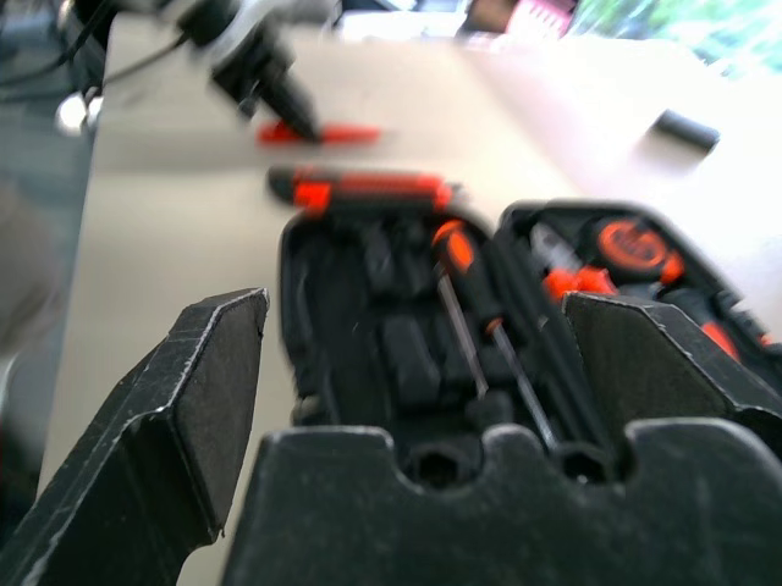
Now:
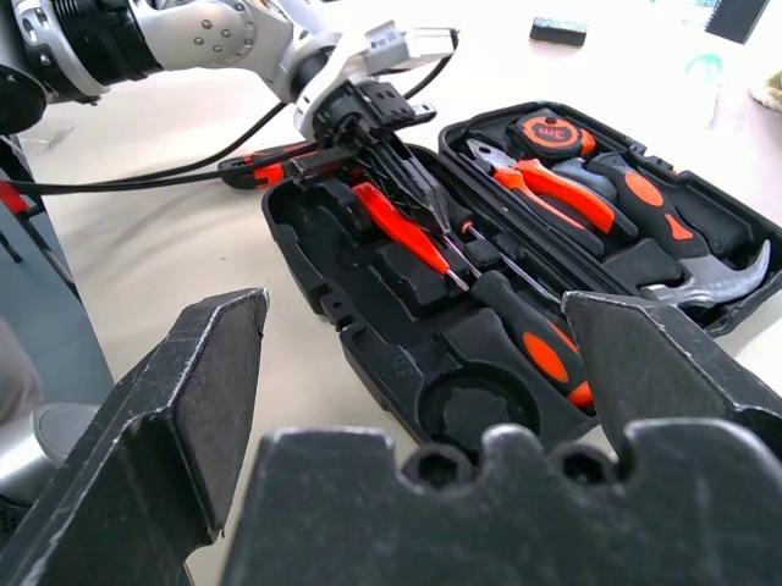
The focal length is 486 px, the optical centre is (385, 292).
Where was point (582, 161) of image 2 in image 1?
[656, 290]
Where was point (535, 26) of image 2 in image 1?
[660, 122]
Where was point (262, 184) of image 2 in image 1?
[299, 204]
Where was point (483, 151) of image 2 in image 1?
[547, 243]
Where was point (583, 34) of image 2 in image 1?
[713, 143]
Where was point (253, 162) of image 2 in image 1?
[302, 180]
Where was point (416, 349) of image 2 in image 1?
hidden
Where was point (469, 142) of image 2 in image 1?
[536, 227]
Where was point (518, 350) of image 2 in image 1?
hidden
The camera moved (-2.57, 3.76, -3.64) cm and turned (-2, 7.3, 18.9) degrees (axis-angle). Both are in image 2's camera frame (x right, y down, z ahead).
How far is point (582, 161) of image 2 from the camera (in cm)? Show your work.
In image 1: (656, 290)
Lens distortion: small
With the camera's turn undone = (656, 290) rotated by (2, -7.3, -18.9) degrees = (565, 201)
Disparity in y = 201 - 161 = 40 px
Pixels from centre = 201 - 292 = -91 px
Depth = (focal length × move down - pixels from centre × move ahead) / disparity = (486 × 3.76 - (-91) × (-3.64)) / 40 = (1827.36 - 331.24) / 40 = 1496.12 / 40 = 37.4 cm
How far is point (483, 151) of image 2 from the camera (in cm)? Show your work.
In image 1: (547, 243)
Lens distortion: small
With the camera's turn undone = (547, 243) rotated by (2, -7.3, -18.9) degrees = (456, 189)
Disparity in y = 189 - 151 = 38 px
Pixels from centre = 189 - 292 = -103 px
Depth = (focal length × move down - pixels from centre × move ahead) / disparity = (486 × 3.76 - (-103) × (-3.64)) / 38 = (1827.36 - 374.92) / 38 = 1452.44 / 38 = 38.2 cm
